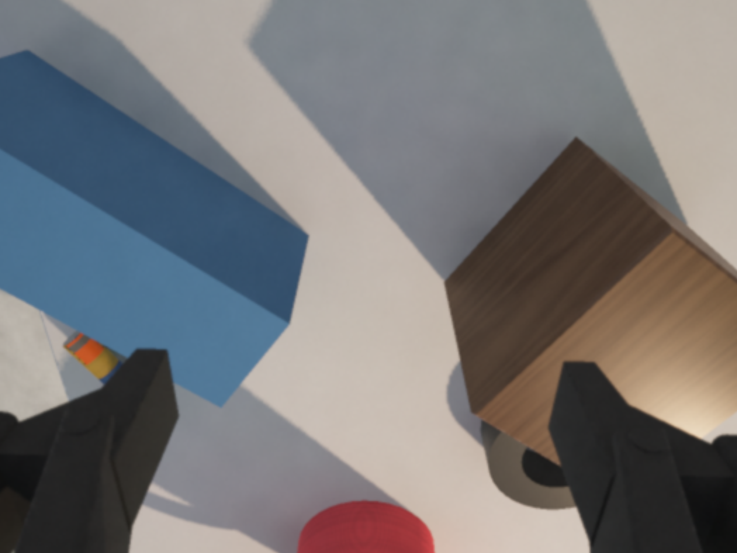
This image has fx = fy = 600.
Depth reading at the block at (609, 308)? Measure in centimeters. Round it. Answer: About 14 cm
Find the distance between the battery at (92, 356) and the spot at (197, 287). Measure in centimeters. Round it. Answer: About 10 cm
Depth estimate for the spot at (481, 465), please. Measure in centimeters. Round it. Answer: About 27 cm
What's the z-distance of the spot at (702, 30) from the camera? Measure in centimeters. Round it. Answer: About 18 cm
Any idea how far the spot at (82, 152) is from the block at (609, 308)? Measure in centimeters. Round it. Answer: About 14 cm
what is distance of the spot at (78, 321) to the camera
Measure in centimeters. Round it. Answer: About 16 cm
